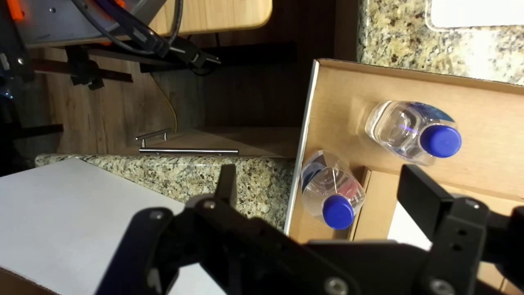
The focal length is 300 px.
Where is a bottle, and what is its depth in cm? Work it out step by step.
Position in the image: (410, 127)
Endpoints: (401, 157), (428, 104)
Size in the image = √((428 − 401)² + (157 − 104)²) = 59 px
Real size ≈ 6.3 cm
Distance from the camera = focal length × real size ÷ size in the image = 300 × 6.3 ÷ 59 = 32.0 cm
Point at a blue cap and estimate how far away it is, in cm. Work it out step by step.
Position in the image: (337, 210)
Endpoints: (338, 195), (338, 229)
Size in the image = 229 − 195 = 34 px
Real size ≈ 3.4 cm
Distance from the camera = focal length × real size ÷ size in the image = 300 × 3.4 ÷ 34 = 30.0 cm
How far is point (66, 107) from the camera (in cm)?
146.9
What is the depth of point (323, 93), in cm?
45.7
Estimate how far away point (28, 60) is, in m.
0.348
